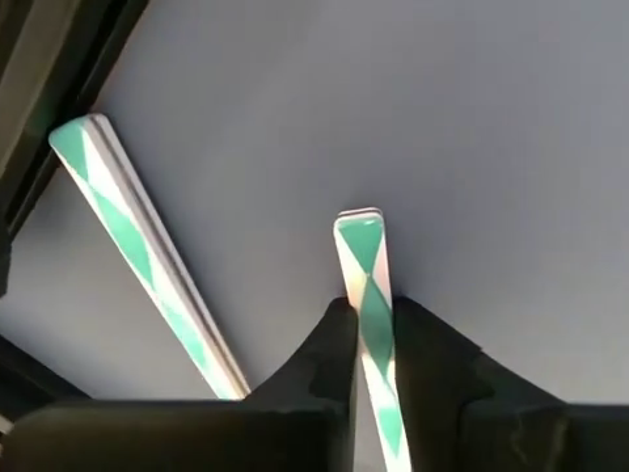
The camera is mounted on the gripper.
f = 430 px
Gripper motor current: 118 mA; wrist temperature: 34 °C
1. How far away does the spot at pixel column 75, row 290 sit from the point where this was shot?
101 millimeters
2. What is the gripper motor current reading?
118 mA
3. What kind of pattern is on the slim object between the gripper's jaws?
Green and white diamonds and triangles
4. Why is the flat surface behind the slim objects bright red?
The surface isn't red; it is plain grey.
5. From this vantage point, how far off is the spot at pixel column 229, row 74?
79 millimeters
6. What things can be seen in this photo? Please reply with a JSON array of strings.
["slim patterned handle-like object between the gripper's jaws", "slim patterned handle-like object on the left", "black gripper jaws", "grey surface"]
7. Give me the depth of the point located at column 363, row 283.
87 millimeters
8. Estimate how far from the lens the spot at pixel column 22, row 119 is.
77 millimeters
